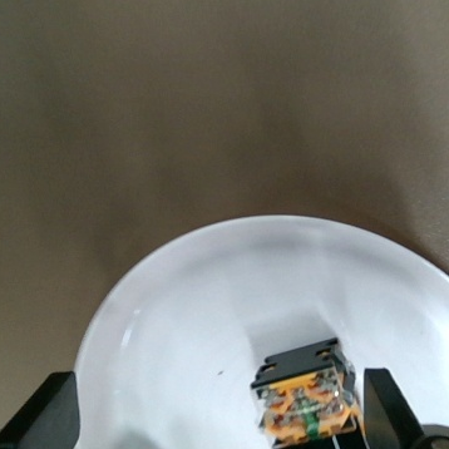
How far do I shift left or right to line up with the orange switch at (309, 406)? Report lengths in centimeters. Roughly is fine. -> 3 to the right
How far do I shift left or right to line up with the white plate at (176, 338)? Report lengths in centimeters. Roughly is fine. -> 2 to the left
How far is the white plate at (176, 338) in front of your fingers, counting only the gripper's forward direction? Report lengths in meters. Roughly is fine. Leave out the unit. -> 0.04
